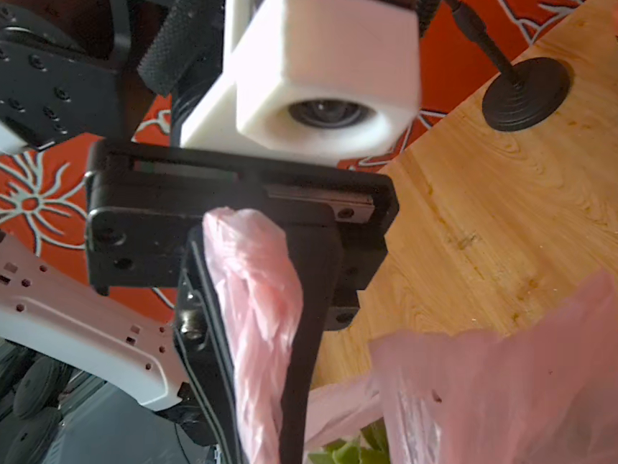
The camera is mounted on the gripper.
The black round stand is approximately 7.5 centimeters in width.
